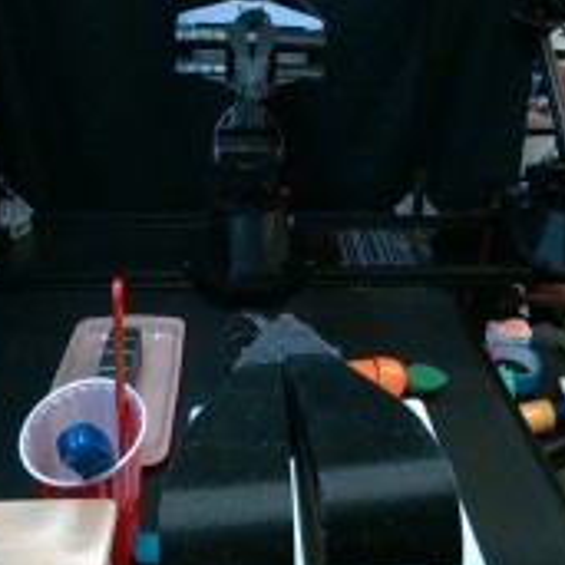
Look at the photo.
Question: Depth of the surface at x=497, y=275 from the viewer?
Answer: ~0.836 metres

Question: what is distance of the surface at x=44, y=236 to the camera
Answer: ~0.895 metres

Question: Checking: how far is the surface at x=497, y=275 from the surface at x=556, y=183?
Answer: ~0.145 metres

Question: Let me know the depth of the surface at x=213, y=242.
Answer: ~0.802 metres

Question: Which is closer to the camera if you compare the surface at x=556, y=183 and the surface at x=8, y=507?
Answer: the surface at x=8, y=507

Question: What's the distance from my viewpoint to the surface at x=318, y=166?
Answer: ~0.942 metres

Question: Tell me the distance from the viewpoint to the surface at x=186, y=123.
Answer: ~0.912 metres

